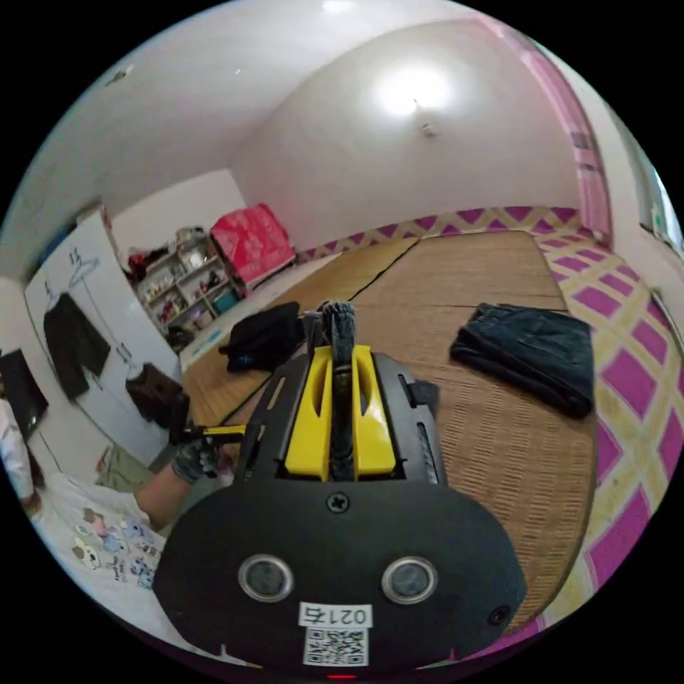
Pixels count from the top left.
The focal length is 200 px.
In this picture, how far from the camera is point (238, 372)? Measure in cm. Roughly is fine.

84 cm.

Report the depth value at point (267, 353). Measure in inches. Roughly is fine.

30 in.

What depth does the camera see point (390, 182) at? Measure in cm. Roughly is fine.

155 cm.

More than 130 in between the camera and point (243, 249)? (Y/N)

N.

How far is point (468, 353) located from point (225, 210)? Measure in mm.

3889 mm.

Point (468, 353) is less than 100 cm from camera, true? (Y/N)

Y.

